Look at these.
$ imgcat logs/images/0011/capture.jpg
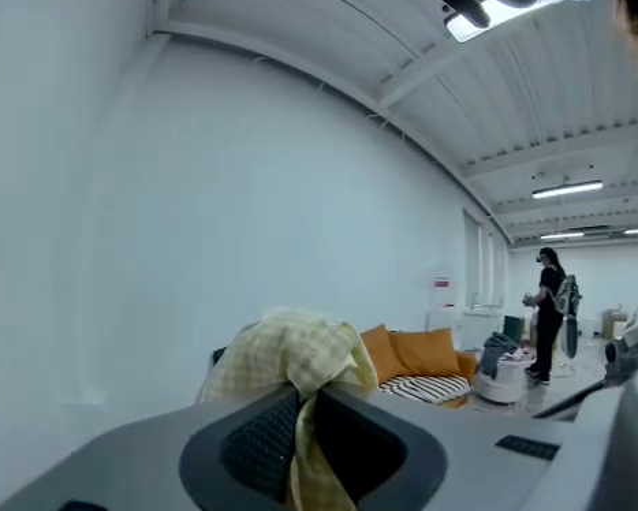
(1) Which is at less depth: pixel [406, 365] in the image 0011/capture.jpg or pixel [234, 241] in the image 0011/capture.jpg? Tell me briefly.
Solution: The closer one is pixel [234, 241] in the image 0011/capture.jpg.
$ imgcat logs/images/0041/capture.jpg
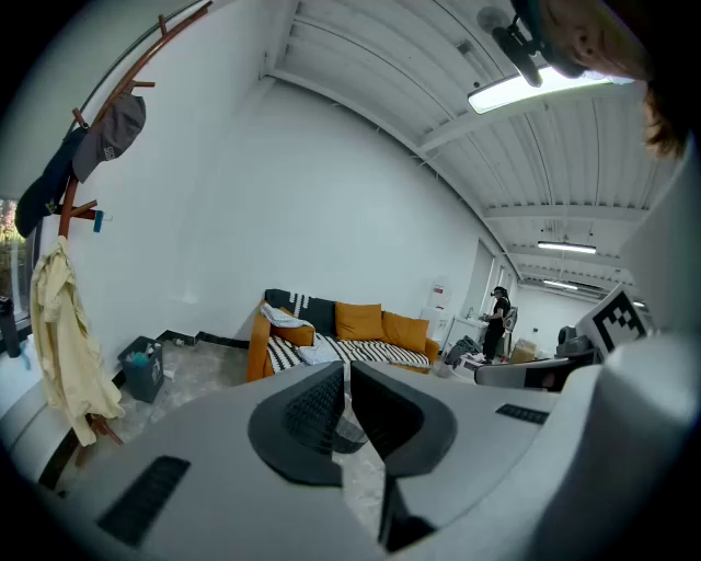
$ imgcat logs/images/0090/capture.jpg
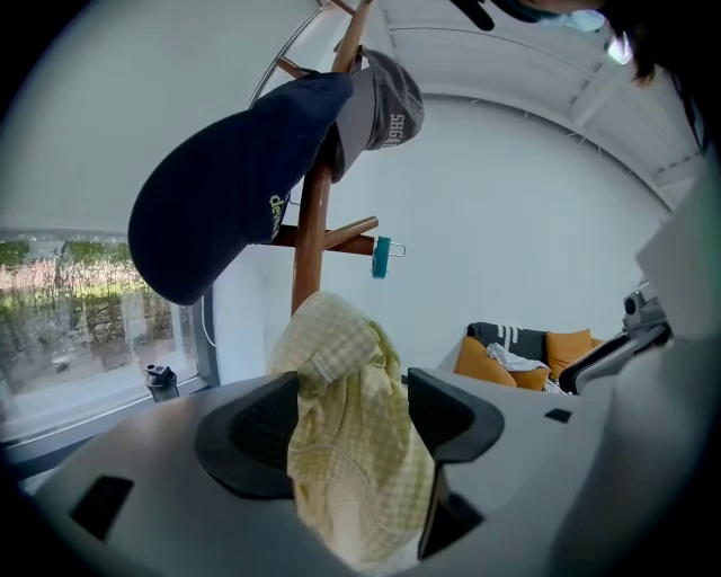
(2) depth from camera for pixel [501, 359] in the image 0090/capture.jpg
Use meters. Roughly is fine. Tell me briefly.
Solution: I'd say 0.7 m.
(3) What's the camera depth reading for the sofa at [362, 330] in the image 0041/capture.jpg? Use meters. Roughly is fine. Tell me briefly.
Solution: That's 1.5 m.
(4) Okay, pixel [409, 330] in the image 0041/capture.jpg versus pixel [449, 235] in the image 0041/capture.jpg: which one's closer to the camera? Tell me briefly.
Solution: It looks like pixel [409, 330] in the image 0041/capture.jpg is nearer.
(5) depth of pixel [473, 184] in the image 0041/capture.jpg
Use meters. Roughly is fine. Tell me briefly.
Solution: It's roughly 2.0 m from the lens.
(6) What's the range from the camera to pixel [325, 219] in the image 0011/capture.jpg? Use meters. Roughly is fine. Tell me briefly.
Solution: Estimated at 1.4 m.
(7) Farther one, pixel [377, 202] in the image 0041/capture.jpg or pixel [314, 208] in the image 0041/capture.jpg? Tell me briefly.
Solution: My answer is pixel [377, 202] in the image 0041/capture.jpg.
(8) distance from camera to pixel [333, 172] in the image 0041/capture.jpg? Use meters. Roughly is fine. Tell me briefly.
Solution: It's about 1.4 m away.
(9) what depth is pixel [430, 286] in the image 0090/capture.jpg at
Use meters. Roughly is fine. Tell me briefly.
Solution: It's 1.2 m away.
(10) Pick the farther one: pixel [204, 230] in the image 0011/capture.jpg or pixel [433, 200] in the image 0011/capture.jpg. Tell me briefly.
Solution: It's pixel [433, 200] in the image 0011/capture.jpg.
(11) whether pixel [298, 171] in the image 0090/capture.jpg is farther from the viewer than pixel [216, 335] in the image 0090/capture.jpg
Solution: No.
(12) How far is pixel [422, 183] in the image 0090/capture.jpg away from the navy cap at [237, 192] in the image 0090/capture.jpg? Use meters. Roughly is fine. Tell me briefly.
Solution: Roughly 1.4 m in a straight line.
